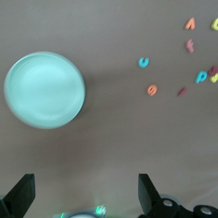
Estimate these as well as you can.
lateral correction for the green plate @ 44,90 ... 13 cm to the left
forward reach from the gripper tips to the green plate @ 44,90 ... 31 cm
